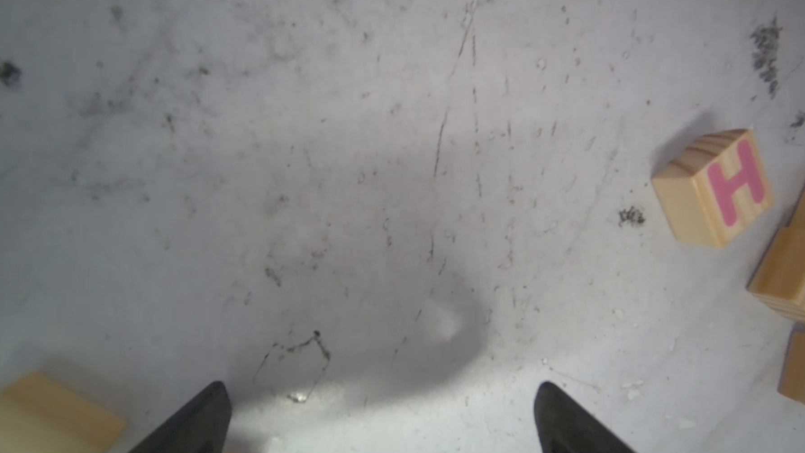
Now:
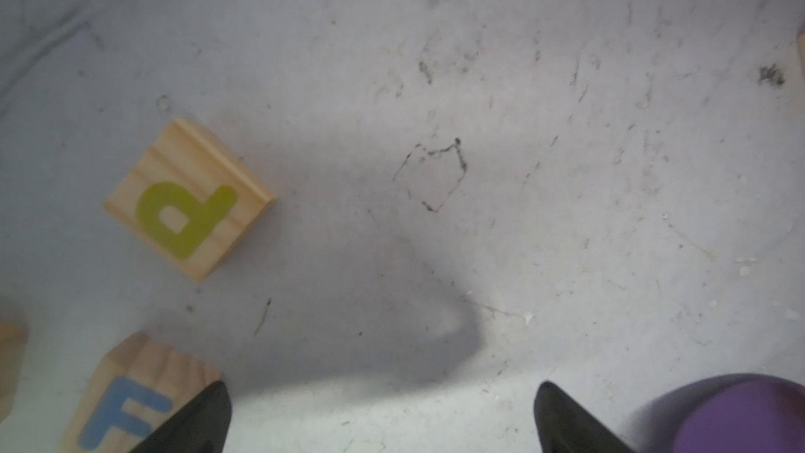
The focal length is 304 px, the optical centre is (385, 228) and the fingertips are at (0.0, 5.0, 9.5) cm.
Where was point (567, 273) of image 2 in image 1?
[451, 432]
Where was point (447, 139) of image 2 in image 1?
[305, 334]
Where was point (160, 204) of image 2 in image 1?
out of view
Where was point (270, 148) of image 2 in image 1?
[113, 375]
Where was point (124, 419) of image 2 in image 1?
out of view
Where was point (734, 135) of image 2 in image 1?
[603, 275]
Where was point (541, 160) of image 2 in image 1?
[407, 334]
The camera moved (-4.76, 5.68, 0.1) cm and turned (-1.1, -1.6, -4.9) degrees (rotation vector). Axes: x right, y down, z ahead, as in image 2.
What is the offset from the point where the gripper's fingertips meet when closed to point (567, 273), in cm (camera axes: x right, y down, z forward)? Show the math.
Same point in image 1: (451, 432)
Lens distortion: small
Corrected for the turn = (451, 432) rotated by (1.1, 1.6, 4.9) degrees = (442, 430)
Parallax in y = 430 - 273 = 157 px
Pixels from centre = 430 - 228 = 202 px
Depth = (focal length * move down - pixels from centre * move ahead) / parallax = (304 * 5.68 - 202 * 0.1) / 157 = (1726.72 - 20.2) / 157 = 1706.52 / 157 = 10.9 cm
Right of the camera = (x - centre x) * depth / focal length = (567 - 385) * 10.9 / 304 = 6.5 cm
Down from the camera = (y - centre y) * depth / focal length = (273 - 228) * 10.9 / 304 = 1.6 cm
From the fingertips = (right, down, depth) - fingertips = (6.5, 1.6, 10.9) - (0.0, 5.0, 9.5) = (6.5, -3.4, 1.4) cm
Between the fingers? no
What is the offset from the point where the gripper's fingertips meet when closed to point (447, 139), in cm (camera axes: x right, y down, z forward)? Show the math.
Same point in image 1: (305, 334)
Lens distortion: small
Corrected for the turn = (305, 334) rotated by (1.1, 1.6, 4.9) degrees = (306, 320)
Parallax in y = 320 - 139 = 181 px
Pixels from centre = 320 - 228 = 92 px
Depth = (focal length * move down - pixels from centre * move ahead) / parallax = (304 * 5.68 - 92 * 0.1) / 181 = (1726.72 - 9.2) / 181 = 1717.52 / 181 = 9.5 cm
Right of the camera: about 1.9 cm
Down from the camera: about -2.6 cm
From the fingertips = (right, down, depth) - fingertips = (1.9, -2.6, 9.5) - (0.0, 5.0, 9.5) = (1.9, -7.6, 0.0) cm
Between the fingers? no
